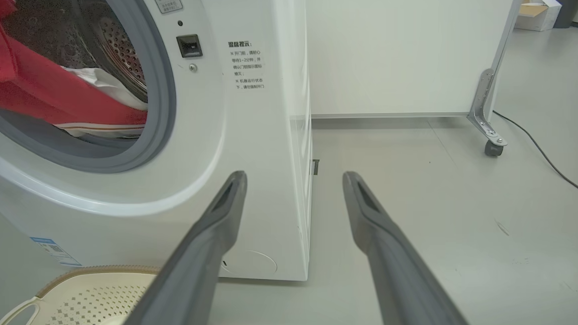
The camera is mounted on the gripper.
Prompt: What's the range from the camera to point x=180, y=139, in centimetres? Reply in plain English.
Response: From where the picture was taken, point x=180, y=139 is about 29.4cm away.

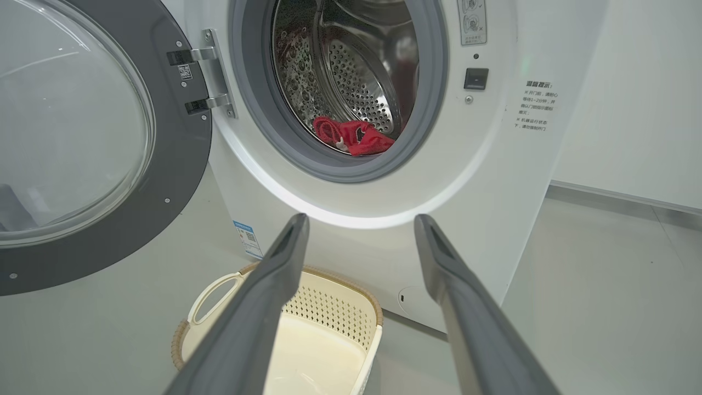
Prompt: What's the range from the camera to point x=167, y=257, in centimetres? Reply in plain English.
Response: From where the picture was taken, point x=167, y=257 is about 69.7cm away.

